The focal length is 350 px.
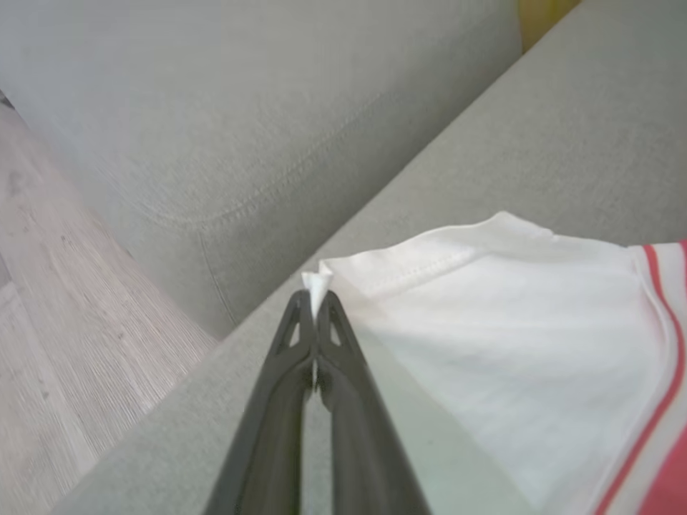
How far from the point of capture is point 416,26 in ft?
1.296

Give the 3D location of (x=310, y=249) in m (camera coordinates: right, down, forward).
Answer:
(-0.032, -0.008, 0.338)

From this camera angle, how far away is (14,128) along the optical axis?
1058 mm

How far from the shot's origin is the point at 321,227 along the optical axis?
1.112 ft

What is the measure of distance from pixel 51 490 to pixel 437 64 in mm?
787

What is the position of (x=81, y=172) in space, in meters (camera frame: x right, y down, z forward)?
(-0.316, -0.104, 0.395)

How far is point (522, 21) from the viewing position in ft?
1.549

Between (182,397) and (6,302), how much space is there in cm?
79.3

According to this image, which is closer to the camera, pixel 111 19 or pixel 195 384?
pixel 195 384

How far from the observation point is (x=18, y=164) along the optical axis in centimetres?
93.9

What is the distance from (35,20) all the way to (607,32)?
0.835 meters

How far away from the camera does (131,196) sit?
1.057 ft

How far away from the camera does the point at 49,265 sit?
713 mm

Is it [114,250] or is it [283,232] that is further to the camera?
[114,250]

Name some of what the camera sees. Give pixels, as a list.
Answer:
- white sleeve [498, 336]

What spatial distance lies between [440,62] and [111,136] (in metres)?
0.365

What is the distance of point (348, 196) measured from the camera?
13.78 inches

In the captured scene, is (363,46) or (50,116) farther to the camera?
(50,116)
